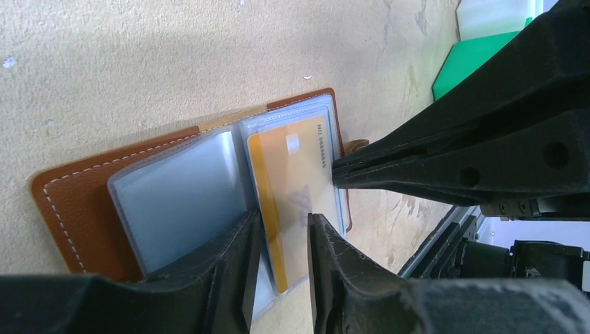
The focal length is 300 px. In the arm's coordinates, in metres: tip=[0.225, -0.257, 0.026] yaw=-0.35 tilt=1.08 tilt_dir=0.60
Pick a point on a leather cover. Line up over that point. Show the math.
Leather cover: pixel (68, 187)
Going straight down, the gripper lands at: (274, 216)
Gap right in the image ≈ -0.083 m
Gap up in the image ≈ 0.020 m
Image right, in the arm's axes = (cos(yaw), sin(yaw)) = (cos(-0.35), sin(-0.35)) = (0.939, -0.343)
Image up, in the arm's axes = (-sin(yaw), cos(yaw)) = (0.343, 0.939)
Move = gap right × image right + gap up × image up = -0.083 × (0.939, -0.343) + 0.020 × (0.343, 0.939) = (-0.071, 0.047) m
Goal = tip + move = (0.225, -0.257) + (-0.071, 0.047) = (0.154, -0.210) m
Distance to move = √((-0.071)² + 0.047²) = 0.085 m
Lined up already (within 0.02 m)? 0.085 ≥ 0.02, so no
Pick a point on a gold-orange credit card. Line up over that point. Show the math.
Gold-orange credit card: pixel (289, 151)
Going straight down, the gripper lands at: (274, 216)
Gap right in the image ≈ 0.009 m
Gap up in the image ≈ 0.033 m
Image right, in the arm's axes = (cos(yaw), sin(yaw)) = (cos(-0.35), sin(-0.35)) = (0.939, -0.343)
Image up, in the arm's axes = (-sin(yaw), cos(yaw)) = (0.343, 0.939)
Move = gap right × image right + gap up × image up = 0.009 × (0.939, -0.343) + 0.033 × (0.343, 0.939) = (0.020, 0.028) m
Goal = tip + move = (0.225, -0.257) + (0.020, 0.028) = (0.245, -0.229) m
Distance to move = √(0.020² + 0.028²) = 0.034 m
Lined up already (within 0.02 m)? 0.034 ≥ 0.02, so no
